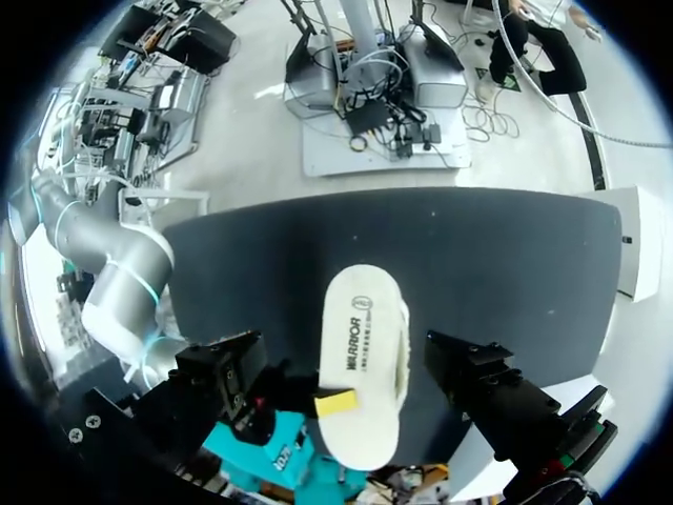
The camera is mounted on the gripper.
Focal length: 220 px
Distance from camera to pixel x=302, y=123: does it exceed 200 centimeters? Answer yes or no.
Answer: no
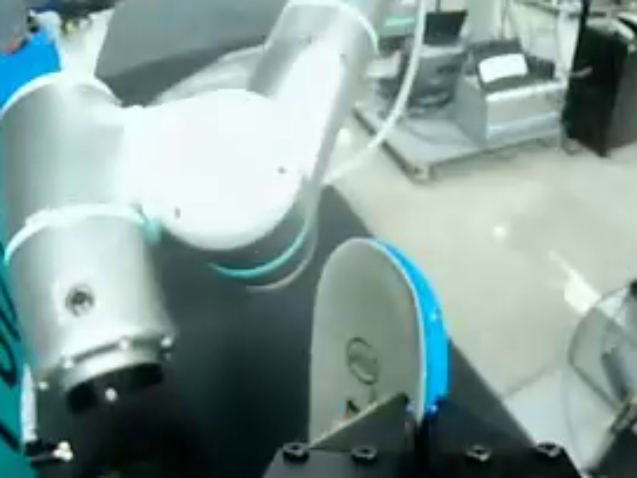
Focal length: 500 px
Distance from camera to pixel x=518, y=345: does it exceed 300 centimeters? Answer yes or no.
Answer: no
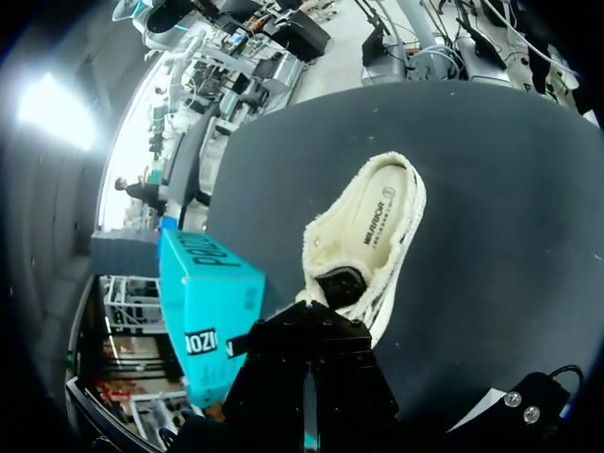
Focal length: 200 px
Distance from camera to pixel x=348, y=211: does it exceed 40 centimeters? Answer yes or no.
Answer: no
